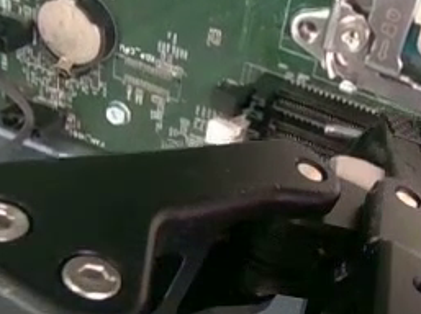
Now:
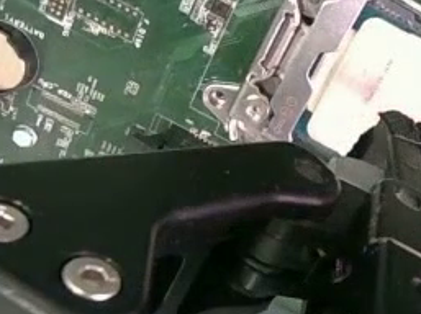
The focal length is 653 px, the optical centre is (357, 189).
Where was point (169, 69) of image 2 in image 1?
[250, 6]
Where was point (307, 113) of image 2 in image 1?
[414, 27]
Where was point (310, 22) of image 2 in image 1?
out of view
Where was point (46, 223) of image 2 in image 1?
on the gripper
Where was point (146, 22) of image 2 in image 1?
out of view
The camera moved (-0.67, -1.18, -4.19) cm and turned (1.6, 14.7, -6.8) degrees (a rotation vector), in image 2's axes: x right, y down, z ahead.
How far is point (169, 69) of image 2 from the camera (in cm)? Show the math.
Same point in image 1: (250, 6)
Lens distortion: small
With the camera's turn undone = (250, 6) rotated by (-1.6, -14.7, 6.8) degrees = (92, -10)
Disparity in y = -10 - 69 = -79 px
Pixels from centre = -10 - 189 = -199 px
Depth = (focal length · move down - pixels from centre · move ahead) / disparity = (653 · (-1.18) - (-199) · (-4.19)) / (-79) = (-770.54 - 833.81) / (-79) = -1604.35 / (-79) = 20.3 cm
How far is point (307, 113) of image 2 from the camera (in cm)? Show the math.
Same point in image 1: (414, 27)
Lens distortion: small
With the camera's turn undone = (414, 27) rotated by (-1.6, -14.7, 6.8) degrees = (264, 43)
Disparity in y = 43 - 113 = -70 px
Pixels from centre = 43 - 189 = -146 px
Depth = (focal length · move down - pixels from centre · move ahead) / disparity = (653 · (-1.18) - (-146) · (-4.19)) / (-70) = (-770.54 - 611.74) / (-70) = -1382.28 / (-70) = 19.7 cm
